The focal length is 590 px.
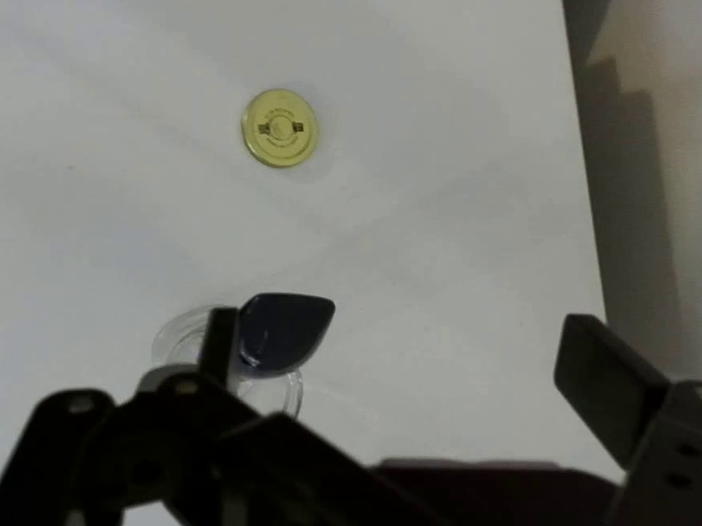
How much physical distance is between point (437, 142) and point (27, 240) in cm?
37.1

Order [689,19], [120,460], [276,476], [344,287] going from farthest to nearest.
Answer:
[689,19]
[344,287]
[120,460]
[276,476]

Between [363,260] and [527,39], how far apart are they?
0.29 meters

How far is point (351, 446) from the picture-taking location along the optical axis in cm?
53.3

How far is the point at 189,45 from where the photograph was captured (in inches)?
19.00

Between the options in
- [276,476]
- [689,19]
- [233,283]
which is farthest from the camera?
[689,19]

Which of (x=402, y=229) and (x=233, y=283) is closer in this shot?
(x=233, y=283)

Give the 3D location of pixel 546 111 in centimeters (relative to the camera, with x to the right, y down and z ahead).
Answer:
(19.7, -15.4, 62.3)

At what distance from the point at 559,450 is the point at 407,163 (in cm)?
32.7

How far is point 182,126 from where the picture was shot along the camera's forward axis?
0.48 m

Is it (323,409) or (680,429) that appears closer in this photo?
(680,429)

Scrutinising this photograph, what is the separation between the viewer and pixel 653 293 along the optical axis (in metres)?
0.86

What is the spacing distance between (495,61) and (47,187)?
434 millimetres

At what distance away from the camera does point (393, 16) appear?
55.9 centimetres

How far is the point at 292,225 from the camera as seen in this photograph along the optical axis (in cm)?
51.5

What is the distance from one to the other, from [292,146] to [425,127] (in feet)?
0.45

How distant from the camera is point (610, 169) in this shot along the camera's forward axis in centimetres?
89.9

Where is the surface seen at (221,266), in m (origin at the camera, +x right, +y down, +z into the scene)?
(-0.110, 0.003, 0.489)

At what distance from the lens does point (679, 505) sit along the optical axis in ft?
0.27

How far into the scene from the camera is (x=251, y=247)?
500mm

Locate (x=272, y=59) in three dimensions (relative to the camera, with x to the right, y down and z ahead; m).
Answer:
(-0.069, -0.178, 0.511)

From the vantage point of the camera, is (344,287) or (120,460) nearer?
(120,460)

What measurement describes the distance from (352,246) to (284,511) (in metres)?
0.46
